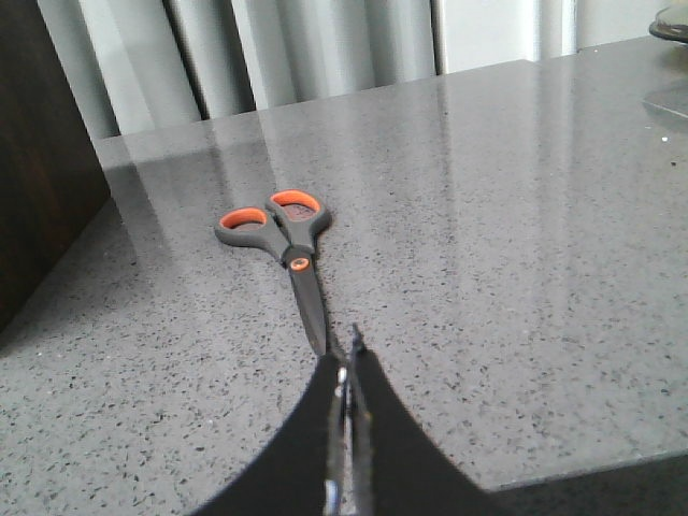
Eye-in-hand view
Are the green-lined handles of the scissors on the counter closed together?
The linings of the scissors' handles are orange, not green.

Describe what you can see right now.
A pair of grey and orange scissors lies on a speckled grey countertop in front of my gripper, with a dark brown object at the left and a white panelled surface behind.

Depth of the scissors at (284, 253) minus depth of pixel (471, 423)? A rough figure will do. Reply in plain English.
How much farther the scissors at (284, 253) is than pixel (471, 423) from the camera: 5 in.

Less than 6 in between the lens and pixel (37, 468)?
No

